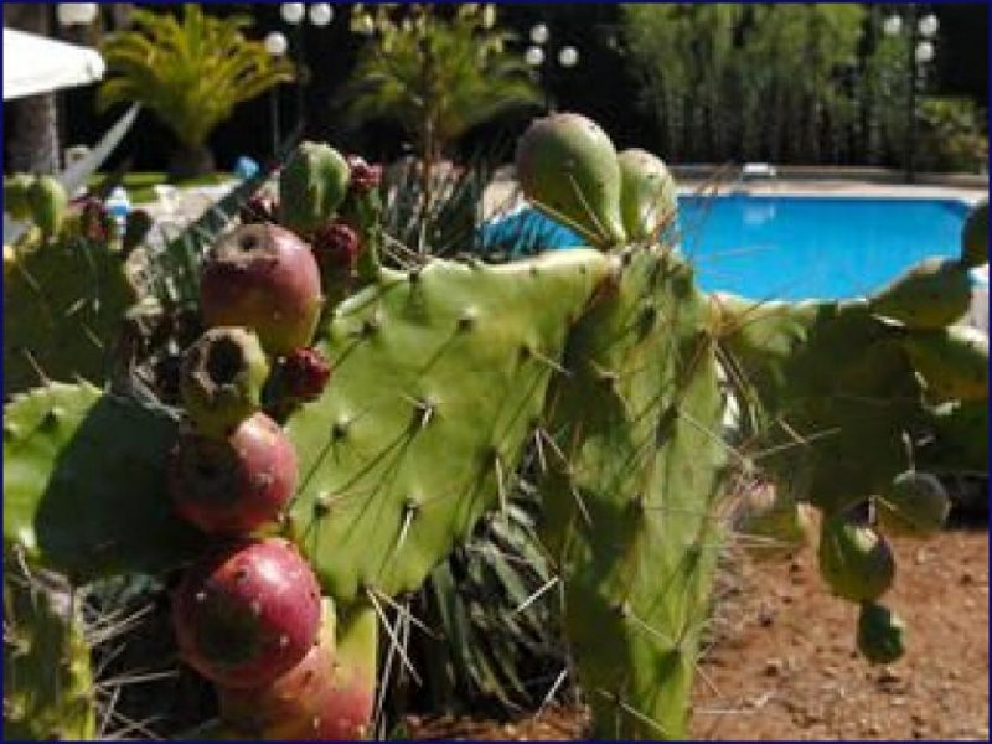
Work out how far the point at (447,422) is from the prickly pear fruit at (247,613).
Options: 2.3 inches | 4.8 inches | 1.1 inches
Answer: 4.8 inches
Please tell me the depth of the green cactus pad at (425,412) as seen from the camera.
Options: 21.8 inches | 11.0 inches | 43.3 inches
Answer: 43.3 inches
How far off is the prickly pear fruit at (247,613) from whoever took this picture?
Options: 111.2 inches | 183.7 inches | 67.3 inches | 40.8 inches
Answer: 40.8 inches
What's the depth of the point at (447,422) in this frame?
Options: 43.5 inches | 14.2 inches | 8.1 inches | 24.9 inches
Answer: 43.5 inches
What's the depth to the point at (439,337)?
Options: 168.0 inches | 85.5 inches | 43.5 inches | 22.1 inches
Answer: 43.5 inches
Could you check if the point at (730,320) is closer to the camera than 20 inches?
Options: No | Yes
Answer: No
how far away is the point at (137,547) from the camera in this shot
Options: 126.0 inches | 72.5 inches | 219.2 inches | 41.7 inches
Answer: 41.7 inches
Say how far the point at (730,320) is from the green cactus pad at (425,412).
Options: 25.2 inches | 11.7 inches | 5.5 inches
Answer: 5.5 inches
